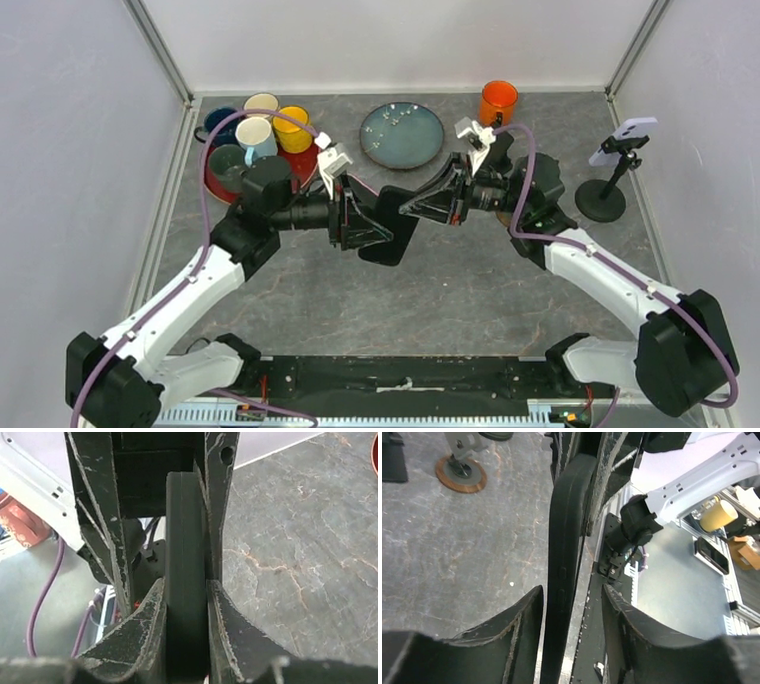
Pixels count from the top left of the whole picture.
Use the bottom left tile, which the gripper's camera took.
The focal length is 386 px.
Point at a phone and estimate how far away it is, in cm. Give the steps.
Pixel: (186, 554)
Endpoints: (166, 593), (206, 592)
Apparent size = sqrt((206 - 166)**2 + (593 - 592)**2) = 40 px
Physical size ~ 1.2 cm
Distance from the camera = focal length * physical size / apparent size = 386 * 1.2 / 40 = 11.6 cm
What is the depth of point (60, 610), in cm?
67.5
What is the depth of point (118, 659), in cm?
7.6
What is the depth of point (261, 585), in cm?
51.8
